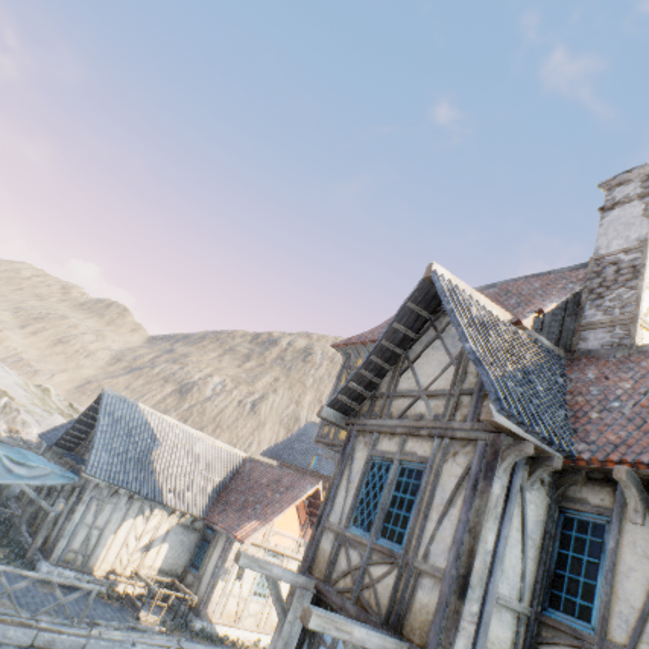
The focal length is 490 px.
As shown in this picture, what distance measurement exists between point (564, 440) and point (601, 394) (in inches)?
75.1

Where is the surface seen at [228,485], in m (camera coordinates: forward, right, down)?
(21.74, -4.29, 7.18)

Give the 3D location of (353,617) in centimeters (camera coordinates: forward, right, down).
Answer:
(754, 43, 446)

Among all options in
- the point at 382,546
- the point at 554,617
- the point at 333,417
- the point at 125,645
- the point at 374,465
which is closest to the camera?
the point at 554,617

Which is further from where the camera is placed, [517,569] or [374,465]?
[374,465]

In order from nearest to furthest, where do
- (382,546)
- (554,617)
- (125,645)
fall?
(554,617) < (382,546) < (125,645)

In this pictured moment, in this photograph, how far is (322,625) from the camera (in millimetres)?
5872

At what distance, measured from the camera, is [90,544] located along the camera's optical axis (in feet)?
56.7

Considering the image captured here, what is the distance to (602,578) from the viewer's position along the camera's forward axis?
19.8 feet

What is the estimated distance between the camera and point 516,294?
12569 millimetres

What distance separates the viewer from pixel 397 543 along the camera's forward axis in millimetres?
7486

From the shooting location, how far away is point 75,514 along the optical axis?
17.0m

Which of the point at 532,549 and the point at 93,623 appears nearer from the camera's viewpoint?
the point at 532,549

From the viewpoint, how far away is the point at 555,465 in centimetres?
660

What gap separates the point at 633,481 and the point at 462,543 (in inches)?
85.6

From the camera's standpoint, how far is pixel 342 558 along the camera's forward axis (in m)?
8.39

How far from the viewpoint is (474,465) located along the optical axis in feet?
22.6

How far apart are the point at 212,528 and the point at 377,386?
1309cm

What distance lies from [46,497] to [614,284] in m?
21.1

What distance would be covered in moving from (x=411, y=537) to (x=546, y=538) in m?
1.81

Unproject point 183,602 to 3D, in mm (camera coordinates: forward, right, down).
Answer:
(17152, -4967, 9731)

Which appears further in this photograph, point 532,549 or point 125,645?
point 125,645

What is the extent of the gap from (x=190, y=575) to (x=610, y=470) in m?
17.5
